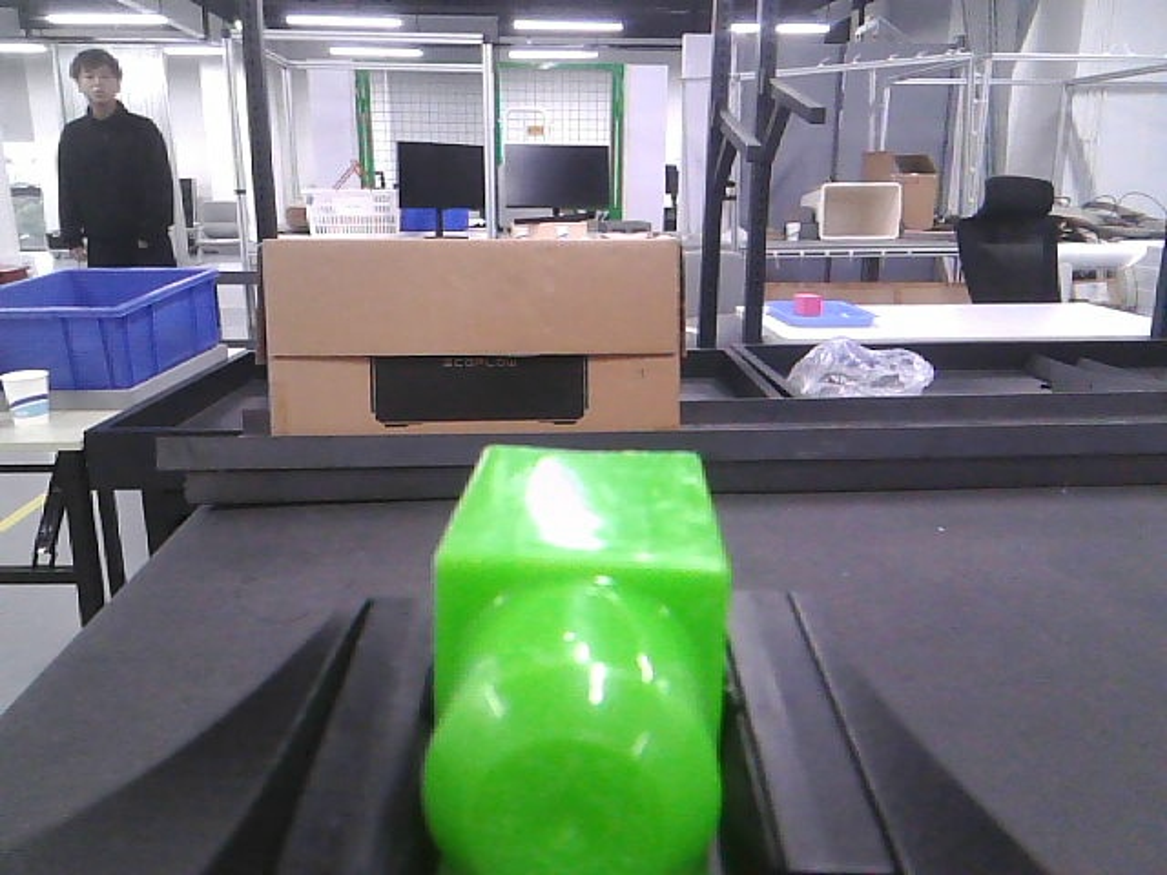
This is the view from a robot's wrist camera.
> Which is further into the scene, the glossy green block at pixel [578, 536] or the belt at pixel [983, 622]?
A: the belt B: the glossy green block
A: the belt
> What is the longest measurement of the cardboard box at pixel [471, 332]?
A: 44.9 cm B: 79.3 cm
A: 44.9 cm
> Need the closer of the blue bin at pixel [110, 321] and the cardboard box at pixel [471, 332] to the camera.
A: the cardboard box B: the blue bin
A: the cardboard box
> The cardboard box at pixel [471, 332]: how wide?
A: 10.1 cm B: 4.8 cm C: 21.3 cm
C: 21.3 cm
